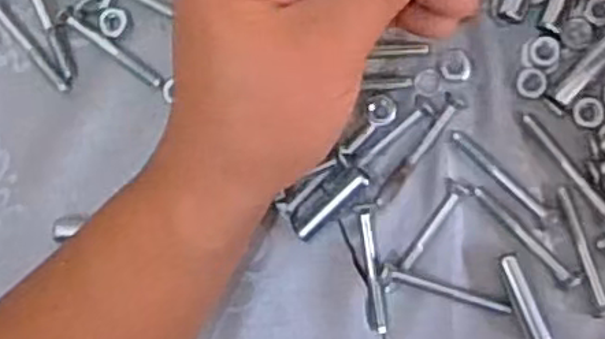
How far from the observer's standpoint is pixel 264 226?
365mm

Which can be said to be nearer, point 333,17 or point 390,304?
point 333,17

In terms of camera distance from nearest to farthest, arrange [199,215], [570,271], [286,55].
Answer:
[286,55] → [199,215] → [570,271]

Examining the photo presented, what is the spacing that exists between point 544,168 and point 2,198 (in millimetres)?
243

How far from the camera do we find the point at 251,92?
26.4 cm

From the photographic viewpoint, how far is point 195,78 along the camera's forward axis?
0.278 meters

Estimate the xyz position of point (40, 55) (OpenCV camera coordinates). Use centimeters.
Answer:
(-11.9, -5.2, 38.0)

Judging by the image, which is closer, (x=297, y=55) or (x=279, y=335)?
(x=297, y=55)

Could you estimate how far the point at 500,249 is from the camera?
34.5cm

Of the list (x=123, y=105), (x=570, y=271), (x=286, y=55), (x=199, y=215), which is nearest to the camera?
(x=286, y=55)

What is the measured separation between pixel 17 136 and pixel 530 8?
0.236 metres

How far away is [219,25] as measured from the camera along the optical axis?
0.266 metres

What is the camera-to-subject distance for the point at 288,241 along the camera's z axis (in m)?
0.360

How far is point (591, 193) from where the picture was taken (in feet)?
1.101

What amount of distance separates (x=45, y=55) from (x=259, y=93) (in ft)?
0.519

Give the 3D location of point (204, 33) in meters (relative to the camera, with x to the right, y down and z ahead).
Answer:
(-0.032, -0.044, 0.270)

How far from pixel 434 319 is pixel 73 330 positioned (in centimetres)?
14.7

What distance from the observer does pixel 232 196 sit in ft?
0.934

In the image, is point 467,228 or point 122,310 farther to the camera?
point 467,228

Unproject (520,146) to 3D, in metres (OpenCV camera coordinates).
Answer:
(0.093, -0.010, 0.347)

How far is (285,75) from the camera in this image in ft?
0.857

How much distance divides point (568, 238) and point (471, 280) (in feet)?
0.144

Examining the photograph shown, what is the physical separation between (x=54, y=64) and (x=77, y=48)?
0.042 feet
